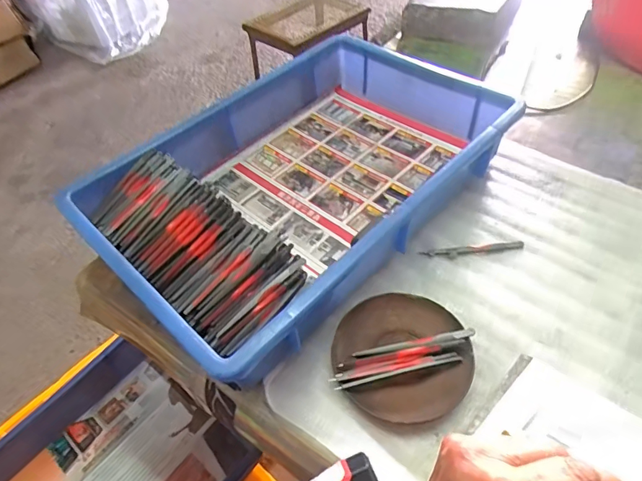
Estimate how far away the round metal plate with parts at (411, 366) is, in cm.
37.7
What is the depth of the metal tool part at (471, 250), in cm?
45.1
